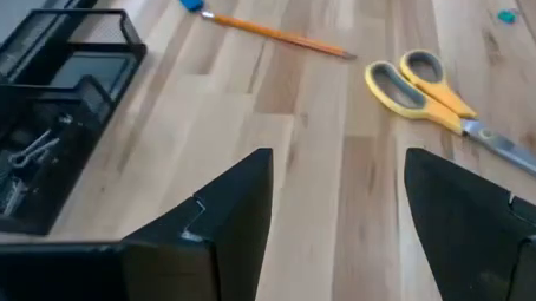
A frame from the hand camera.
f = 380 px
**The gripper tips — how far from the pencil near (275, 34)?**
The pencil near (275, 34) is located 0.307 m from the end effector's fingertips.

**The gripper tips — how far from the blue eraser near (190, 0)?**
The blue eraser near (190, 0) is located 0.395 m from the end effector's fingertips.

